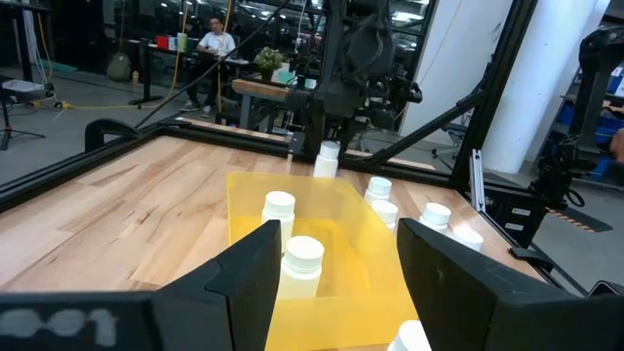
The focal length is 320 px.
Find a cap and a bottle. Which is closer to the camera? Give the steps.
Cap: at (436, 214), depth: about 44.4 cm
Bottle: at (302, 261), depth: about 28.1 cm
Compare the depths: 28.1 < 44.4
Answer: bottle
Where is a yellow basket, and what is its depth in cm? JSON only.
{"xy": [358, 310], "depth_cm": 26.2}
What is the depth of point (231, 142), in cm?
75.0
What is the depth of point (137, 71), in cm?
403.5
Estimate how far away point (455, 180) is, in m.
0.765
